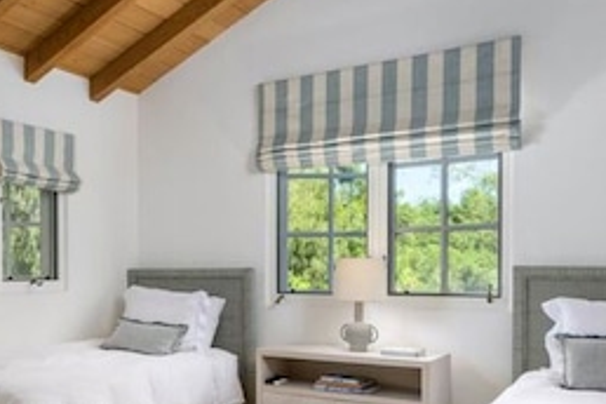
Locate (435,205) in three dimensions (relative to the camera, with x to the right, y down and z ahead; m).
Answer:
(0.75, 0.04, 4.30)

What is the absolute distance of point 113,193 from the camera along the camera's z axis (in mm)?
4950

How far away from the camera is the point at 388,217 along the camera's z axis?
14.4ft

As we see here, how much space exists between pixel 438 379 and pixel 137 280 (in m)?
2.33

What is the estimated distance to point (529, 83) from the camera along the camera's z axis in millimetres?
4075

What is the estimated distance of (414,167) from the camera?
4381 mm

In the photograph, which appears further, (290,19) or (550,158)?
(290,19)

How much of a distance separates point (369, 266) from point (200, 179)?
1539 mm

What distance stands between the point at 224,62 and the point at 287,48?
49 centimetres

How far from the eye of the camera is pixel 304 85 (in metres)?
4.64

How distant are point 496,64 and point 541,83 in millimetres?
251

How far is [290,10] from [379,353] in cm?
236

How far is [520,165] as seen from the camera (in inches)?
160

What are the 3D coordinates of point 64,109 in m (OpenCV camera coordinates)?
(-1.67, -0.64, 4.59)

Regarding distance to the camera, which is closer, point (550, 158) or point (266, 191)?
point (550, 158)

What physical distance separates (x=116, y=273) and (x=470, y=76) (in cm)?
272

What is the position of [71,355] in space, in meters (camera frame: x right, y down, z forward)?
(-1.36, 0.90, 3.73)

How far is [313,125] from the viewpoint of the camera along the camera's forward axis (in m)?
4.57

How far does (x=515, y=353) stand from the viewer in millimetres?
3853

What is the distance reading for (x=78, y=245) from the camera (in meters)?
4.58
